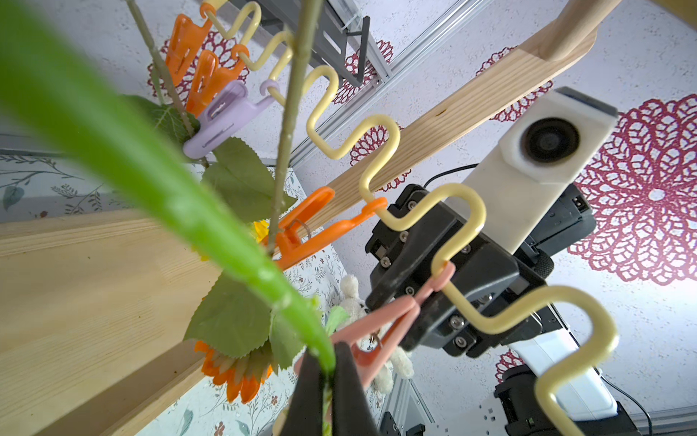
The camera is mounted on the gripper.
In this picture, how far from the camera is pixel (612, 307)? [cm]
About 62.8 centimetres.
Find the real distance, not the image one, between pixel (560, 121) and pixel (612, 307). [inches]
About 30.3 inches.
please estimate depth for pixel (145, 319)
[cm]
About 32.4 centimetres.
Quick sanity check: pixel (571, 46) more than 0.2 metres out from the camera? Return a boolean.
True
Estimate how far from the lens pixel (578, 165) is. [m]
About 0.118 metres.
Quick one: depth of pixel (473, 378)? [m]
About 0.782 metres.
